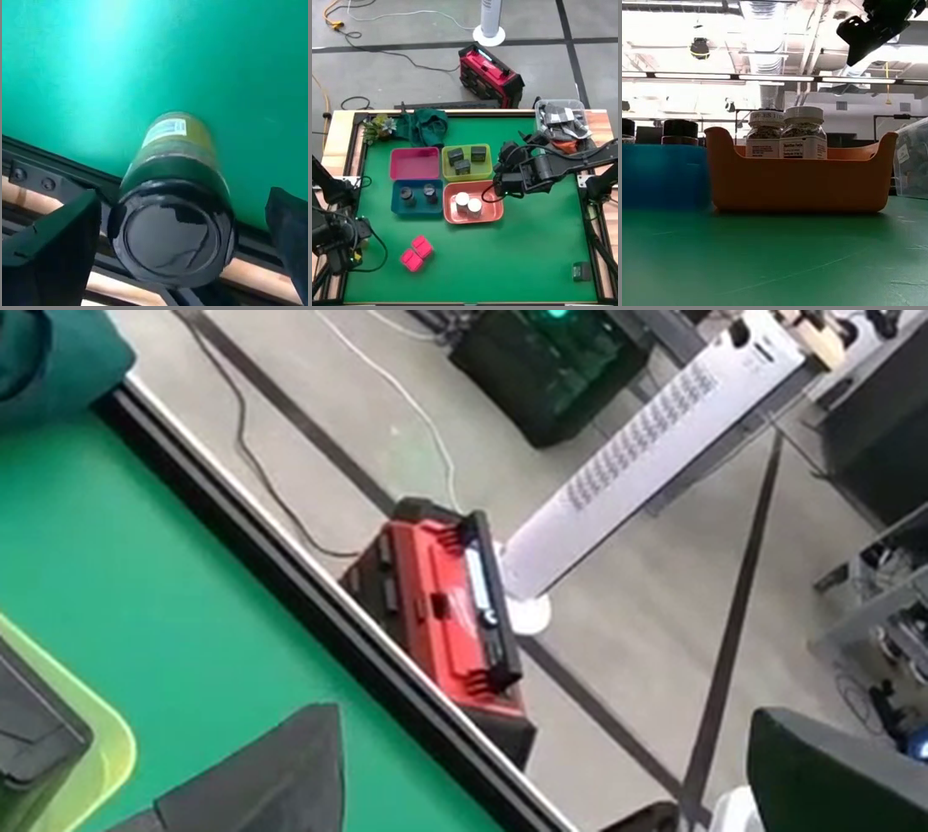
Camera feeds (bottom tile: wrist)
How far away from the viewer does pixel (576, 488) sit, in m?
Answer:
2.038 meters.
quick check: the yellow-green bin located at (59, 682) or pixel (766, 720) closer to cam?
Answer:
Pixel (766, 720).
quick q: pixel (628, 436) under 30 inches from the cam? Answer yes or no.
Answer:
No.
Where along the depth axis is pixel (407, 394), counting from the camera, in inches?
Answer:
102.9 inches.
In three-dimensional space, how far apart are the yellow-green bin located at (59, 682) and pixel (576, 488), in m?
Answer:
1.830 meters.
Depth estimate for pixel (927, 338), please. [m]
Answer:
4.829 meters.
